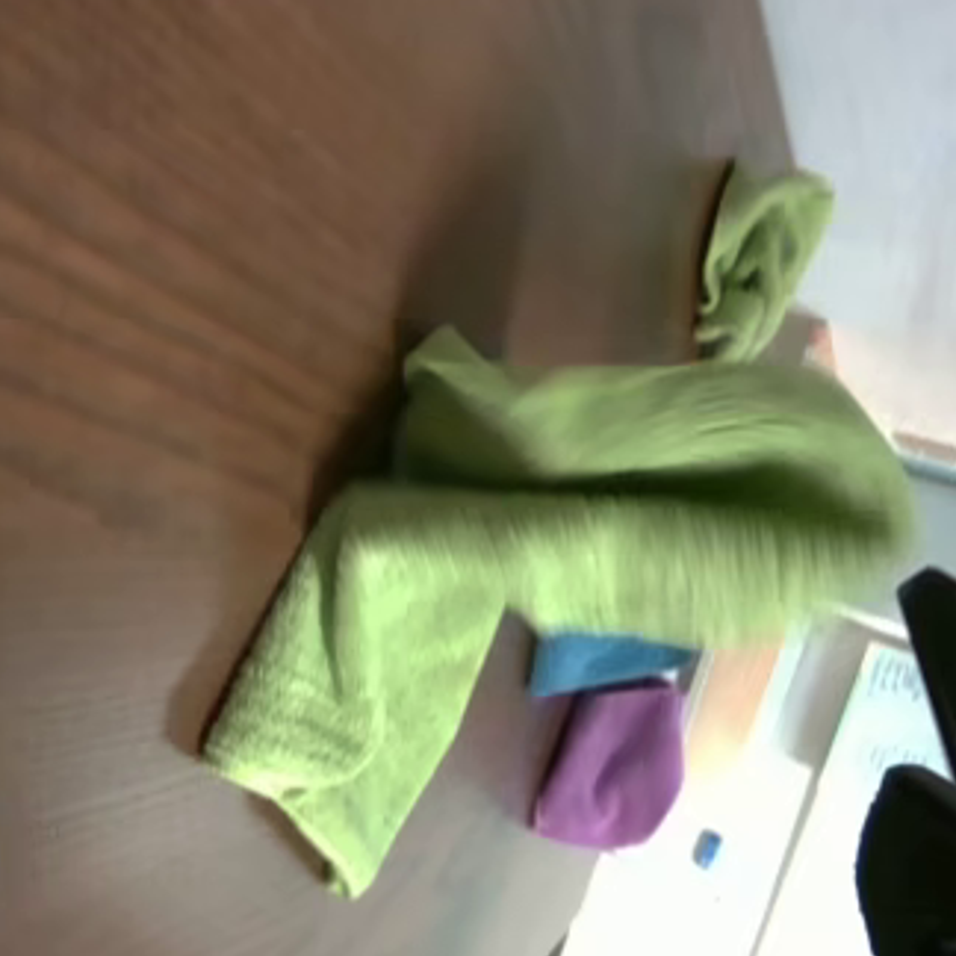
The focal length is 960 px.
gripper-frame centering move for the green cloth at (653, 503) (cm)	right by 7 / down by 7
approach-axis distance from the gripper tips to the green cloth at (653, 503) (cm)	19
